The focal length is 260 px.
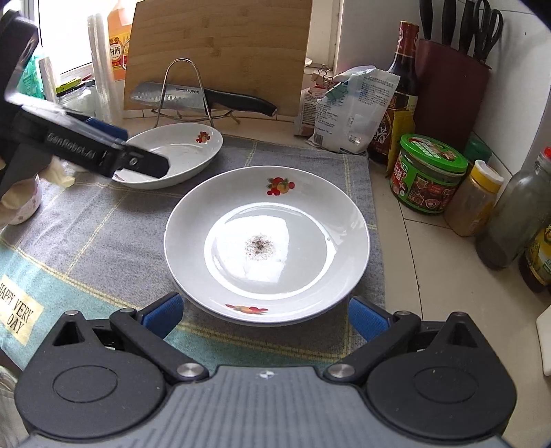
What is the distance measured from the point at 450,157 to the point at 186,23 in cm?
48.5

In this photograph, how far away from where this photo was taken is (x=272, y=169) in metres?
0.283

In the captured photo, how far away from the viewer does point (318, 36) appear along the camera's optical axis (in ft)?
1.409

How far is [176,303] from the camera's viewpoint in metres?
0.117

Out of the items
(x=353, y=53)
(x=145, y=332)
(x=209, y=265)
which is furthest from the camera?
(x=353, y=53)

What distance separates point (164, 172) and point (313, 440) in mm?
200

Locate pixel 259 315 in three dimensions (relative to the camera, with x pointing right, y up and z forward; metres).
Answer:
(-0.006, -0.056, 0.174)

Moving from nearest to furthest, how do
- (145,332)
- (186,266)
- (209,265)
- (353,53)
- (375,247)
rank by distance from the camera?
(145,332) → (186,266) → (209,265) → (375,247) → (353,53)

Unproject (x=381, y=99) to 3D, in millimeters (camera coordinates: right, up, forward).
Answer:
(165, 197, 309)

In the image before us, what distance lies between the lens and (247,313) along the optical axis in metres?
0.178

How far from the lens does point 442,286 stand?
228mm

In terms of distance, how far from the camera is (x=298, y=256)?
24.3 cm

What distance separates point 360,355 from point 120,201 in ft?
1.124

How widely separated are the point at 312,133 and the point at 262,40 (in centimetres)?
19.0

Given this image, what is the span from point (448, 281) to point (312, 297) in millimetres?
170

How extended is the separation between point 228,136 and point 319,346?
1.159 ft

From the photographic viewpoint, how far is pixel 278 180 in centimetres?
28.4

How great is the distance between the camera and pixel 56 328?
0.192 ft

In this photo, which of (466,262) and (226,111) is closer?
(466,262)

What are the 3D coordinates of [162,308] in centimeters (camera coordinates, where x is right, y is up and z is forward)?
(-4.8, -3.3, 10.6)

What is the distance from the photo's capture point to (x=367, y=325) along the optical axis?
104 millimetres

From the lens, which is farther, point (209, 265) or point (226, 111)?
point (226, 111)
